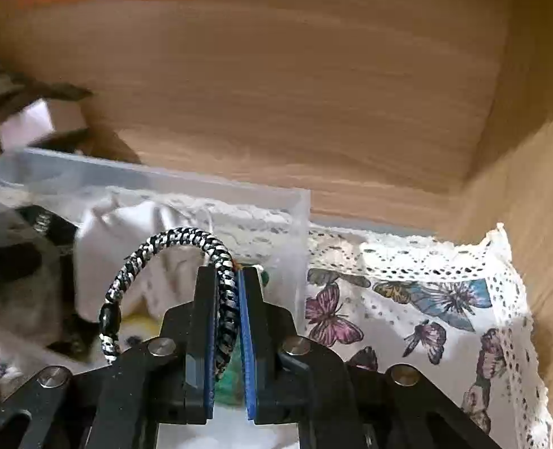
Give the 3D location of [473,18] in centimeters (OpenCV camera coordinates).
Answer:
(20.0, -18.8, 25.5)

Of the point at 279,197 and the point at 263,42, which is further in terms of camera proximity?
the point at 263,42

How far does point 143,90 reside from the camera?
0.316 m

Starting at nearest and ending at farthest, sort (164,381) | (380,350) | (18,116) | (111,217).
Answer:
(164,381)
(111,217)
(380,350)
(18,116)

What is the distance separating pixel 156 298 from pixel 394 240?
23.8 cm

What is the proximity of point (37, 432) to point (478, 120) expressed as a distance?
40.6 centimetres

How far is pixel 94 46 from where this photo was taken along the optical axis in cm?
28.5

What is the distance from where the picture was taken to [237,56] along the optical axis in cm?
29.7

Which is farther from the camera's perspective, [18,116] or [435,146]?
[435,146]

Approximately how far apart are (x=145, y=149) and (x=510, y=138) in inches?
15.03

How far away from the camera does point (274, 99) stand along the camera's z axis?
12.70 inches

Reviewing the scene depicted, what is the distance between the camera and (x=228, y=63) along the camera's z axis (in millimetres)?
301

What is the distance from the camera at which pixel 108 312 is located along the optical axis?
12.6 cm

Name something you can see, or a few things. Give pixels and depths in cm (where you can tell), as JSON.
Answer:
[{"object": "butterfly cloth", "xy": [419, 317], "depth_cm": 25.7}, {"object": "black-and-white braided band", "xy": [170, 249]}]

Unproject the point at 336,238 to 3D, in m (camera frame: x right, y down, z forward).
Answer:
(0.056, 0.014, 0.320)

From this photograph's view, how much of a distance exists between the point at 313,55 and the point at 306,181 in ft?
0.443

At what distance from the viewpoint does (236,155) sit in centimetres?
36.1

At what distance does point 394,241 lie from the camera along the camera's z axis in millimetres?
324
